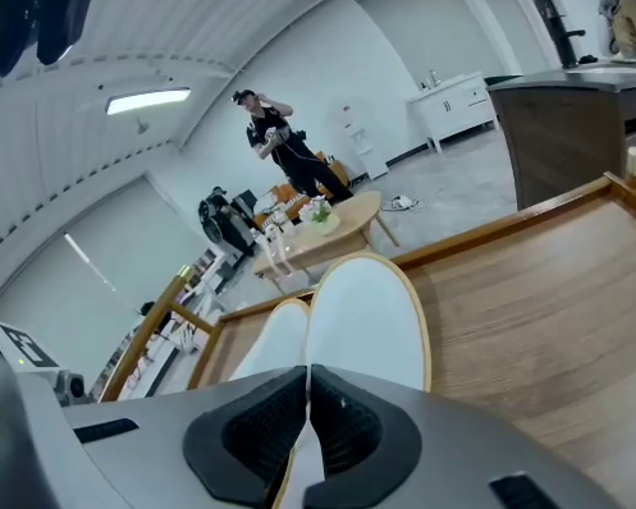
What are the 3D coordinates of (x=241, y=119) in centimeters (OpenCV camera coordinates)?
(-127.1, -232.4, 284.7)

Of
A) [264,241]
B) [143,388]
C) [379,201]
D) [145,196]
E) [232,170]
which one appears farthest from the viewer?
[232,170]

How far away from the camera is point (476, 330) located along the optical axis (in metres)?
0.113

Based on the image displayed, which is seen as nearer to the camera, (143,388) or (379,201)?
(379,201)

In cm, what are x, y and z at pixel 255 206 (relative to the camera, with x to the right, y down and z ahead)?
(-118.8, -93.3, 357.4)

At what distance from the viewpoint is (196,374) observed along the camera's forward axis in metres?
0.275

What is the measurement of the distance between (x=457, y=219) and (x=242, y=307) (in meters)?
2.185

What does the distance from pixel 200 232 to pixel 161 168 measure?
4.670 feet

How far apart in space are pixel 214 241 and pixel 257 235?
8.109 ft

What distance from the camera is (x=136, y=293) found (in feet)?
7.236

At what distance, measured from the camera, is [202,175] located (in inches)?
138.68

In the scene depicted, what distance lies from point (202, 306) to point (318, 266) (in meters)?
1.271

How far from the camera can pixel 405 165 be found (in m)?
2.507

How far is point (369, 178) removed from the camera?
2.978 m

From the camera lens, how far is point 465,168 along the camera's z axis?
1.575m

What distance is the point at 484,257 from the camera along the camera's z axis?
5.73 inches

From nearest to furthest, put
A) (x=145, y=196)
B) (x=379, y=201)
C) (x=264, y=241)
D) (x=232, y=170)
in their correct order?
(x=379, y=201), (x=264, y=241), (x=145, y=196), (x=232, y=170)

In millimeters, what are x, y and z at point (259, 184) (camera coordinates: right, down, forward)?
(-1121, -1361, 3573)

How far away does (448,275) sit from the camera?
0.159m

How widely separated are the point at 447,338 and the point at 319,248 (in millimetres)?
856

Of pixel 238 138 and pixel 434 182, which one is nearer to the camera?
pixel 434 182

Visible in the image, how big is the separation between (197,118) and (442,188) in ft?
12.835

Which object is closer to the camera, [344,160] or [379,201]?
[379,201]
